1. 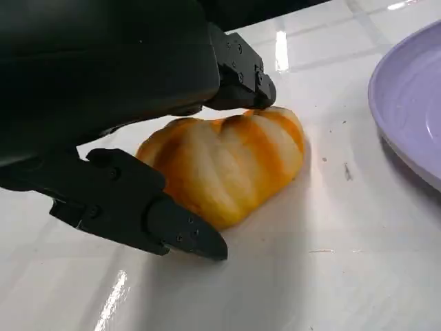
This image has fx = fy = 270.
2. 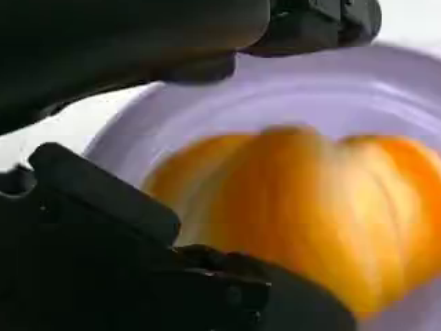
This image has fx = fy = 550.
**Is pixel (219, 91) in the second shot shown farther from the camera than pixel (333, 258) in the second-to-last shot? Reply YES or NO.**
YES.

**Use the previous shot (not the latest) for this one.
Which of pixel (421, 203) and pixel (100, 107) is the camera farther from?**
pixel (421, 203)

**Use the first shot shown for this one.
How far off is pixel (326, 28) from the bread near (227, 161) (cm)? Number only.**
25.3

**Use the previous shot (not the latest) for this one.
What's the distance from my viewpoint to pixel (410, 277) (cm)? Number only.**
10.5

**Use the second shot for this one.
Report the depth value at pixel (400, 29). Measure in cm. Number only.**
30.0

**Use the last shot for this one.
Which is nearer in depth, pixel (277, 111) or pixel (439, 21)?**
pixel (277, 111)

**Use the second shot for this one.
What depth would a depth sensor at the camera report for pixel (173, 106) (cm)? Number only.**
25.2

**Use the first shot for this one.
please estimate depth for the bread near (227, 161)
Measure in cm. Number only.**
13.2

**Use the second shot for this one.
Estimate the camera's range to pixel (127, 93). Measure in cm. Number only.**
29.1

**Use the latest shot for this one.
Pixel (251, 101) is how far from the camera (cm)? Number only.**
25.8

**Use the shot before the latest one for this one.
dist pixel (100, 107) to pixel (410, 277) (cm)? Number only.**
12.4

